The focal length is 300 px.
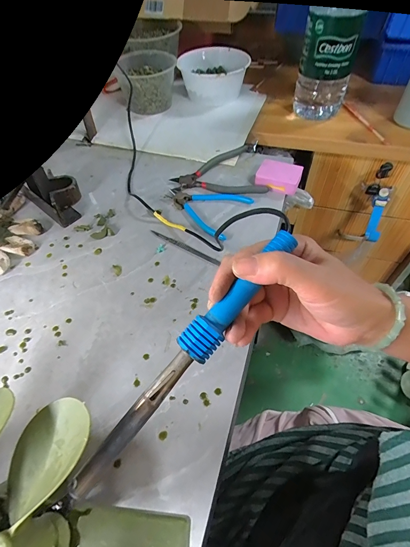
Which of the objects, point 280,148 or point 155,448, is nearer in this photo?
point 155,448

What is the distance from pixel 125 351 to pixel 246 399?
0.769 meters

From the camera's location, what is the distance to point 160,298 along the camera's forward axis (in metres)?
0.415

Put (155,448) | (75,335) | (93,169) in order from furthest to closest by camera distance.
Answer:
(93,169) → (75,335) → (155,448)

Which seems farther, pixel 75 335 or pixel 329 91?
pixel 329 91

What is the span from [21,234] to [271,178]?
0.441 m

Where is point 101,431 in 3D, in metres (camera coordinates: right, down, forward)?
(-0.109, 0.167, 0.316)

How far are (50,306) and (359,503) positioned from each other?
16.87 inches

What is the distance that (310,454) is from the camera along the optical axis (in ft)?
1.188

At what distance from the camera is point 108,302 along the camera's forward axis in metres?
0.417

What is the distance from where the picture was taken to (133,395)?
0.339 metres

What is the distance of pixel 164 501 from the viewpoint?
0.916 ft

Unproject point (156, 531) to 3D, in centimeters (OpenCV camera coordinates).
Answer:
(-3.2, 17.0, 19.7)

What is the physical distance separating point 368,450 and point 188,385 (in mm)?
233

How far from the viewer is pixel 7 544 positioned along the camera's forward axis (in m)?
0.157

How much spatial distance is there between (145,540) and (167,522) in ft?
0.055

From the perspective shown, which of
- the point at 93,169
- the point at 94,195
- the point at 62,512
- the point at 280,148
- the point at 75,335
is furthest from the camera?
the point at 280,148

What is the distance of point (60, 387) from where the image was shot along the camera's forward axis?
0.348 meters

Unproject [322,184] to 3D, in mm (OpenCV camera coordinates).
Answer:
(292, -220, 739)

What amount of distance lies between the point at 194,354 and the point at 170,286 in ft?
0.766

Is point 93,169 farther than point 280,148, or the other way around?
point 280,148

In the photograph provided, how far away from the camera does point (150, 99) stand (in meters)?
0.689

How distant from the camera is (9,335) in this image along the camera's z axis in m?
0.397
